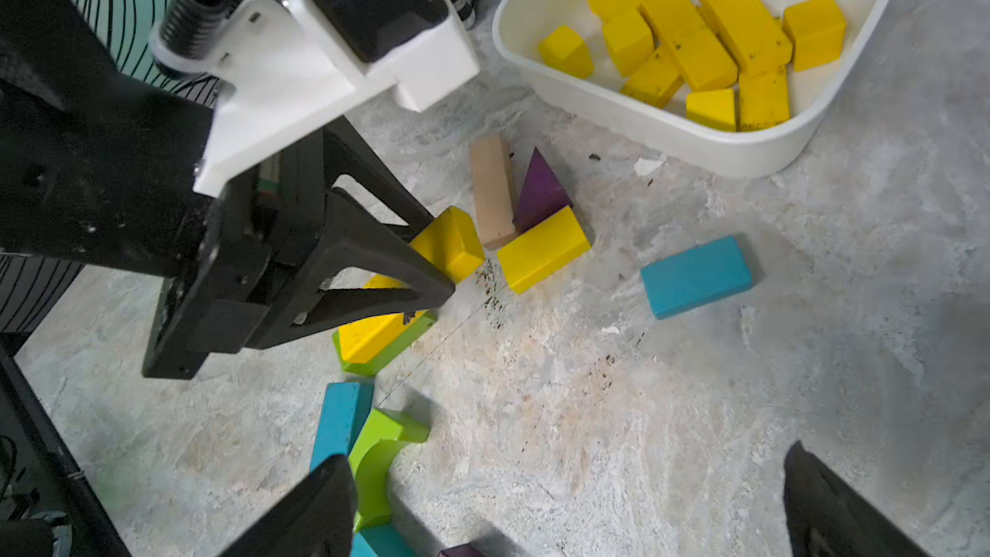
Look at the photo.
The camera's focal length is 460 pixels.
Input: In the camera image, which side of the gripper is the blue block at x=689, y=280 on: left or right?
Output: right
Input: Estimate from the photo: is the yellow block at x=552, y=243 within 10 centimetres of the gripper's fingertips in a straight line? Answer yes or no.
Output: no
